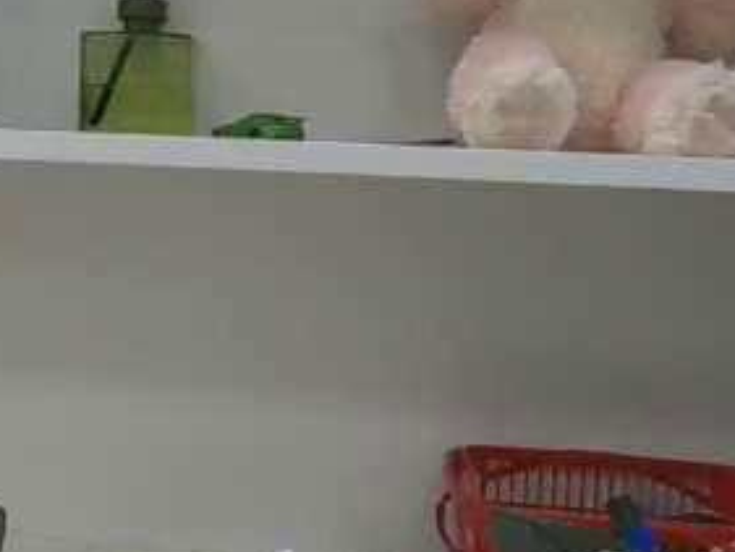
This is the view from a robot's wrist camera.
Q1. What is the distance between the spot at (181, 432) and the spot at (351, 385), measured point to point in cm? Reply in plain English.
A1. Somewhere around 14.9 centimetres.

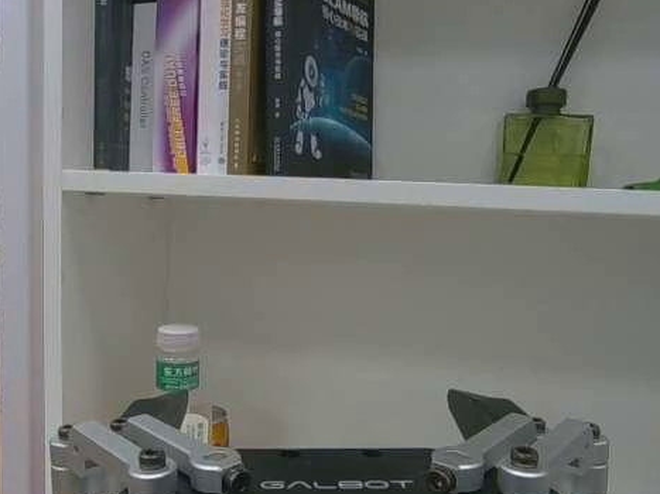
Q2. What is the distance between the spot at (116, 340) and the spot at (544, 408), measured point to point in cm? Reply in plain English.
A2. Somewhere around 50.0 centimetres.

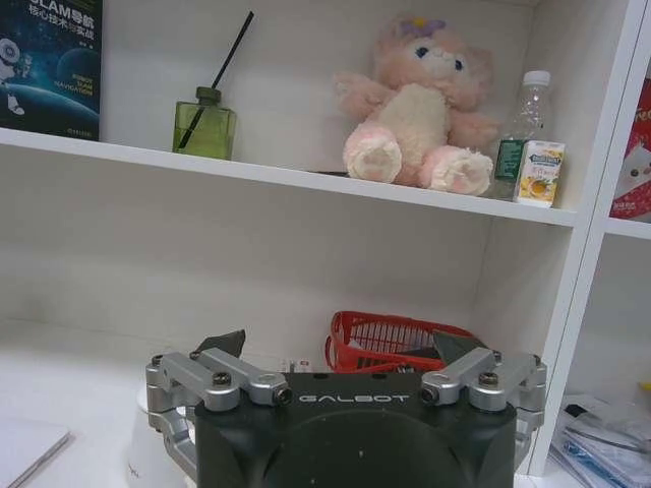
Q3. What is the distance between the spot at (220, 181) and the spot at (86, 456), measured point to point in cm? Reply in plain English.
A3. Somewhere around 39.3 centimetres.

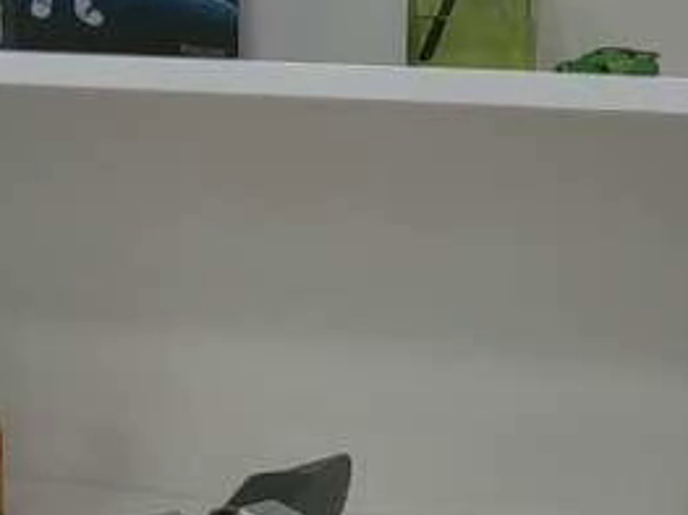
Q4. What is the distance between the spot at (500, 288) and the spot at (17, 32), measured point to point in cm? Reply in plain English.
A4. Somewhere around 37.0 centimetres.

